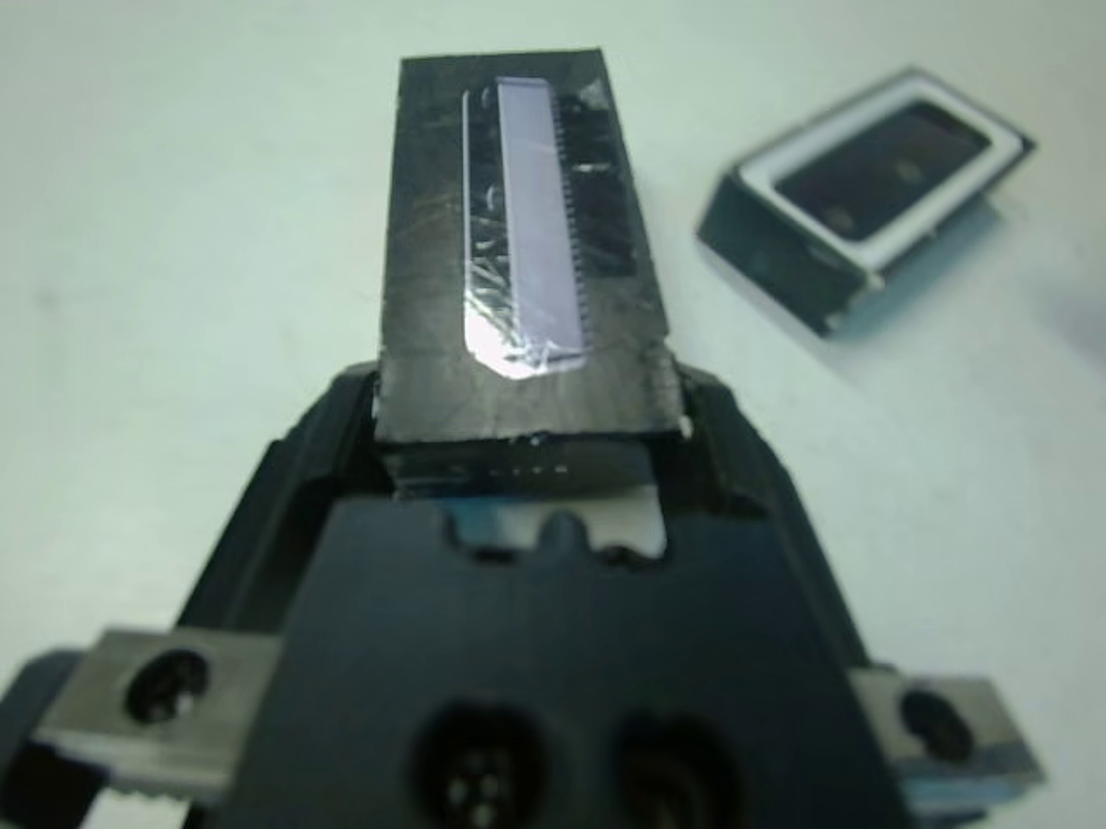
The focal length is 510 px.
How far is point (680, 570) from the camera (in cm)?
5.3
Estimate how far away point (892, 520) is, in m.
0.118
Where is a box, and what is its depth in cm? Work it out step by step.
Location: (527, 367)
Endpoints: (386, 279), (652, 267)
Span in the image = sqrt((652 - 386)^2 + (279 - 267)^2) = 266 px
Real span: about 5.2 cm
Depth = focal length * real span / span in the image = 510 * 5.2 / 266 = 10.0 cm
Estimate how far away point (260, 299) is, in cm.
13.2
